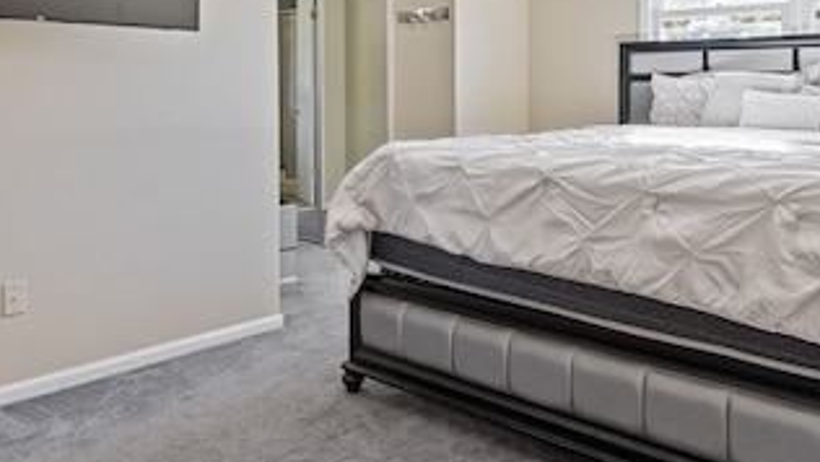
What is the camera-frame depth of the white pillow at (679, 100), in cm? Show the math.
Opposite edges: (650, 90), (708, 90)
Real size across the view ≈ 34.0 cm
Apparent size = 708 − 650 = 58 px
Focal length ≈ 750 px
Depth = focal length × real size / apparent size = 750 × 34.0 / 58 = 439.7 cm
